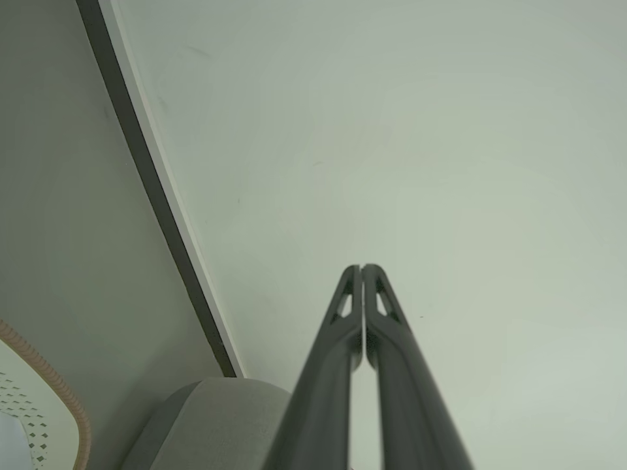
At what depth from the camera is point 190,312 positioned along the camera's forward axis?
0.871 meters

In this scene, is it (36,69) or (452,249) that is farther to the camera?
(452,249)

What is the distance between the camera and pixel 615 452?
3.091 feet

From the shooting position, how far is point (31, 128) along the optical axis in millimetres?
507

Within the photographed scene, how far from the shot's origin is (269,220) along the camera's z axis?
727mm

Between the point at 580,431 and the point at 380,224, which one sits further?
the point at 580,431

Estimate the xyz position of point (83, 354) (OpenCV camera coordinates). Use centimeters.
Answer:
(-38.5, 20.2, 56.9)

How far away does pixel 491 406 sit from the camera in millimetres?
903

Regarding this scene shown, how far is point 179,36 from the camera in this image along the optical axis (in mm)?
588

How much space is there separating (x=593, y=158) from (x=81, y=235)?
3.079 ft

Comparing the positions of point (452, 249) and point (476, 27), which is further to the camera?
point (452, 249)

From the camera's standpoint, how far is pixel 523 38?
0.490 meters

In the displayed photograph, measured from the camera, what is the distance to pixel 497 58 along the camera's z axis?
510mm

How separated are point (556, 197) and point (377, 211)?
1.207 feet

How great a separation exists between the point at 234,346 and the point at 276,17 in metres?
0.808

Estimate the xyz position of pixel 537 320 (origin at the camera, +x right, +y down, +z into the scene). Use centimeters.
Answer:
(56.9, 21.7, 73.6)

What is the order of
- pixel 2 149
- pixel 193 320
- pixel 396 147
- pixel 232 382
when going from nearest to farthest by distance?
1. pixel 2 149
2. pixel 396 147
3. pixel 232 382
4. pixel 193 320

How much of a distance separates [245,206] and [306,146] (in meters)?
0.193

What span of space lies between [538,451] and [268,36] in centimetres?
146.9

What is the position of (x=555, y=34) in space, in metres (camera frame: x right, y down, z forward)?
(0.395, -0.332, 0.478)

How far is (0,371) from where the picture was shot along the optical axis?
0.349 meters

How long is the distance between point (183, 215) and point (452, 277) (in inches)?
24.79

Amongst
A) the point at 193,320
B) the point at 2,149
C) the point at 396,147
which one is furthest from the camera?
the point at 193,320
